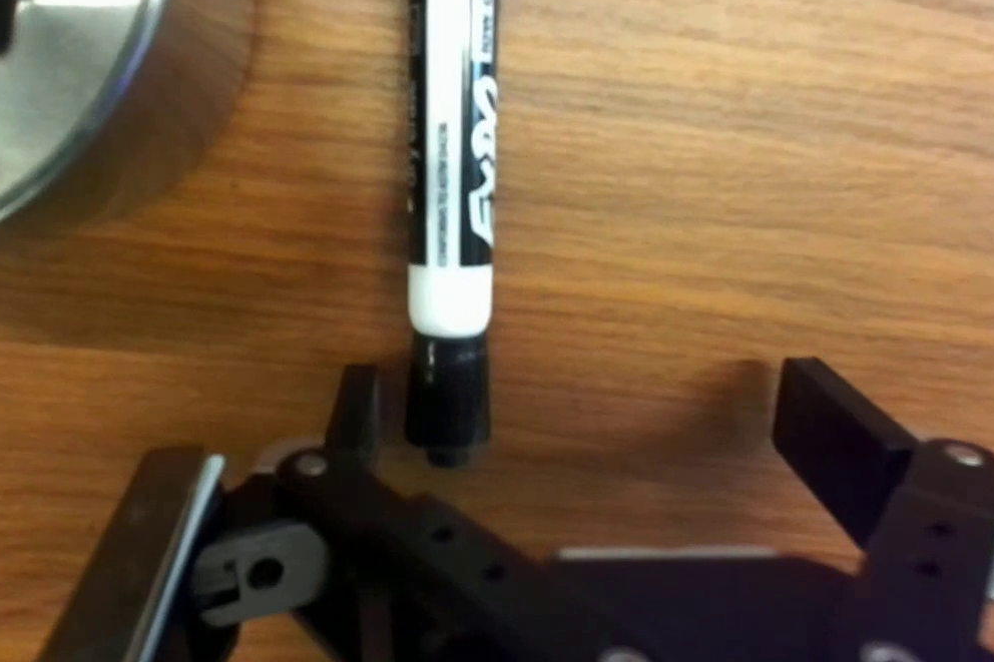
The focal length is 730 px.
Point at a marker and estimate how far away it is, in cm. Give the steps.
Pixel: (447, 149)
Edges: (410, 203), (492, 204)
Size in the image = √((492 - 410)² + (204 - 203)²) = 82 px
Physical size ≈ 1.7 cm
Distance = focal length · physical size / size in the image = 730 · 1.7 / 82 = 15.1 cm
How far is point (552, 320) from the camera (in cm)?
17.4
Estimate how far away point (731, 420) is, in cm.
18.1
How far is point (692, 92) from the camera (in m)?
0.167
